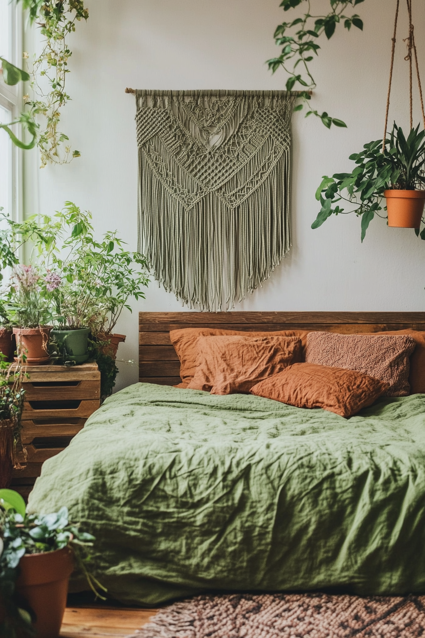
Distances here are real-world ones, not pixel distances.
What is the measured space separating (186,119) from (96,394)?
1.54 meters

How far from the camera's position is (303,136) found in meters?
3.02

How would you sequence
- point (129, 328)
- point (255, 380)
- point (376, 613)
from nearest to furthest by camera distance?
1. point (376, 613)
2. point (255, 380)
3. point (129, 328)

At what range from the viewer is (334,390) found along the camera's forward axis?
7.61 ft

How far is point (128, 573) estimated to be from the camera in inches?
62.3

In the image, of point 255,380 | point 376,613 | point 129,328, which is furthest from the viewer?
point 129,328

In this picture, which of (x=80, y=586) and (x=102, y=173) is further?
(x=102, y=173)

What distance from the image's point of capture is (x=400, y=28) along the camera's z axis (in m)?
2.96

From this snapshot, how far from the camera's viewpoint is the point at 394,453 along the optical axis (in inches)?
67.9

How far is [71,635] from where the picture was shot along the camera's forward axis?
1.50 metres

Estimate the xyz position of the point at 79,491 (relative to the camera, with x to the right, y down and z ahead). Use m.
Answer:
(-0.39, 0.50, 1.60)

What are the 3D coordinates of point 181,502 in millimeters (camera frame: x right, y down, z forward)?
(-91, 541, 1616)

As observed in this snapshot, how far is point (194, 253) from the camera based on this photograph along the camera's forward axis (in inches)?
119

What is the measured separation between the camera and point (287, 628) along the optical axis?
150 centimetres

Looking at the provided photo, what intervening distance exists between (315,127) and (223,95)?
1.74 ft

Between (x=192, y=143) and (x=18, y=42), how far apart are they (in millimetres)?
1047

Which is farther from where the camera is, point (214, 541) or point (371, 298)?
point (371, 298)

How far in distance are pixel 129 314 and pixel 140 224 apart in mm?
501

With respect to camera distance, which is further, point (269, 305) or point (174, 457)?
point (269, 305)

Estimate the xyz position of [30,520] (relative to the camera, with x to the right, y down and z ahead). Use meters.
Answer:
(-0.49, 0.54, 1.48)

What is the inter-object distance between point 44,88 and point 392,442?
97.5 inches

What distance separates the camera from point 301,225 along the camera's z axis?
120 inches

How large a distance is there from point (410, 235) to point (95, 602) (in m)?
2.43
